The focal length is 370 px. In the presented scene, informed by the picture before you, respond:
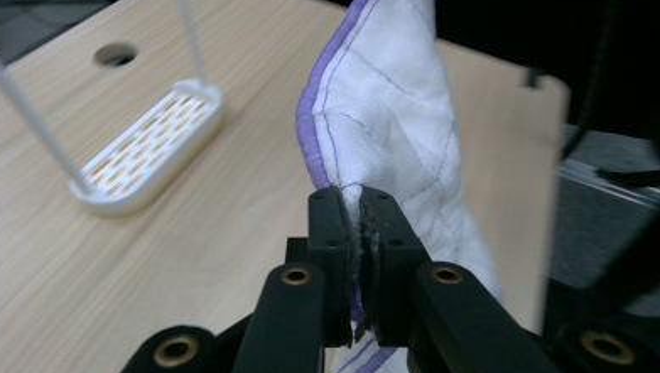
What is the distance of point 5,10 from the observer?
57.11 inches

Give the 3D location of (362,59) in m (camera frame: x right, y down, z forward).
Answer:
(0.017, -0.066, 0.193)

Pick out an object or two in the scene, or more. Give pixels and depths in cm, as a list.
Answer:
- hem (314, 113): 16.3 cm

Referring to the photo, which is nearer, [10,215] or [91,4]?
[10,215]

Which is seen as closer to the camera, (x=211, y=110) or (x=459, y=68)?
(x=211, y=110)

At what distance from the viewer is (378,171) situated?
0.159m

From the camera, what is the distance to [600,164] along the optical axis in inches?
50.81

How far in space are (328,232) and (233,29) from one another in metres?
0.472

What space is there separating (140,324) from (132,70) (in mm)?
299

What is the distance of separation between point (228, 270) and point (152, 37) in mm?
337

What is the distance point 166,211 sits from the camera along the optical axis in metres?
0.315

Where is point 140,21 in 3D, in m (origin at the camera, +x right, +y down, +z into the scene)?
(-0.250, -0.219, 0.476)

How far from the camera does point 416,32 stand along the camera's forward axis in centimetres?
21.2

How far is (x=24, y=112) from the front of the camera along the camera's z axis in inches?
8.35

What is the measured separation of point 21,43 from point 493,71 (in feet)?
5.506

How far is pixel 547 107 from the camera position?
17.59 inches

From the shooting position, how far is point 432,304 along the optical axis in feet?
0.209

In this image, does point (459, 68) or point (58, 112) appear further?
point (459, 68)
